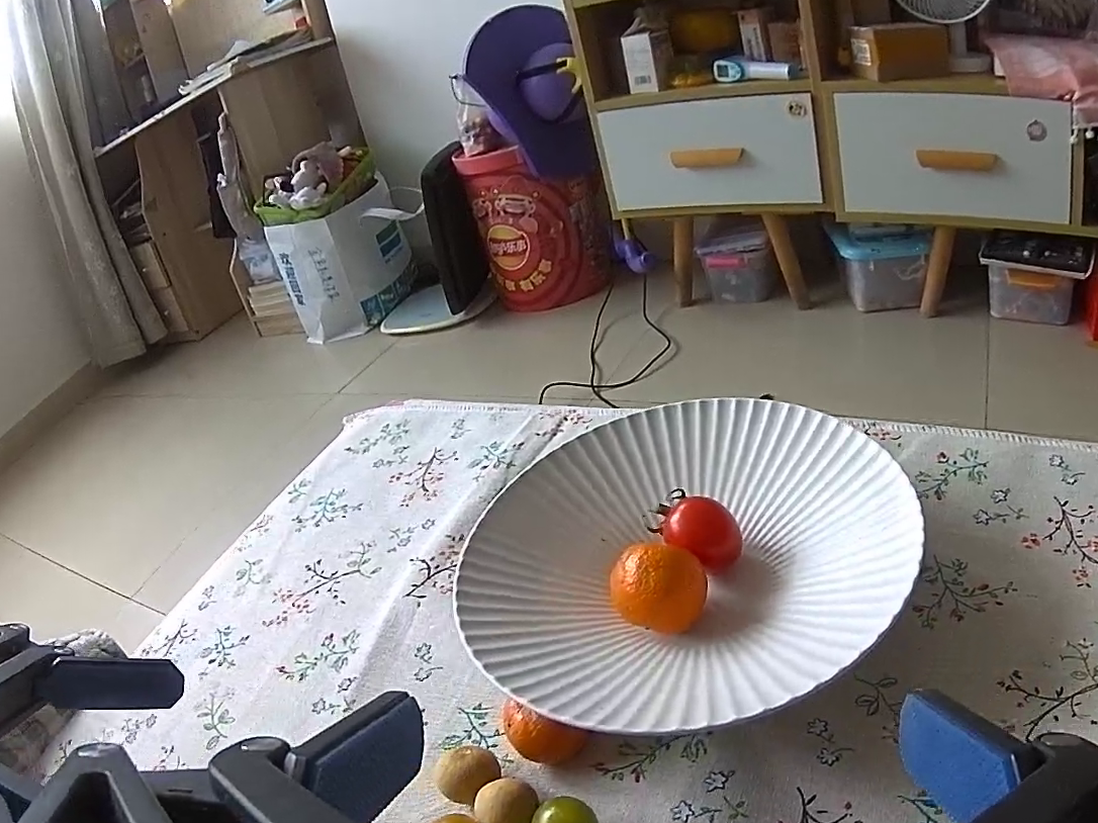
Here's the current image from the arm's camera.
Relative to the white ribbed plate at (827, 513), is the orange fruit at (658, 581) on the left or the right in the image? Left
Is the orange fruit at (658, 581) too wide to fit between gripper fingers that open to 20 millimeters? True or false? True
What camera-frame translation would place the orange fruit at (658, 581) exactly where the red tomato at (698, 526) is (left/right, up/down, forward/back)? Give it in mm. 18 millimeters right / 23 millimeters up / 29 millimeters forward
